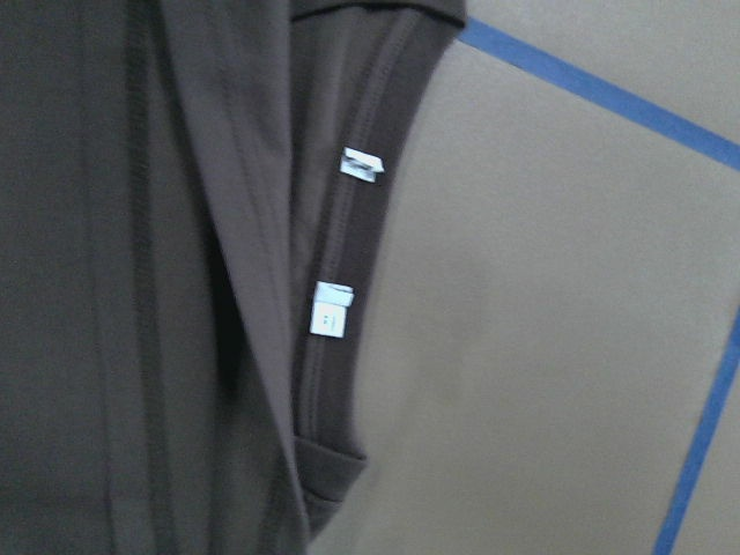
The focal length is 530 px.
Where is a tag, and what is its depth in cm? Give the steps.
Location: (359, 164)
Edges: (341, 158), (381, 172)
Size in the image = √((381 − 341)² + (172 − 158)²) = 42 px
Actual size ≈ 1.6 cm
Distance = focal length × actual size / size in the image = 530 × 1.6 / 42 = 20.2 cm
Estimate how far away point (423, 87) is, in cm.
19.8
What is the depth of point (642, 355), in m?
0.23
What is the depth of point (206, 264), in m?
0.19
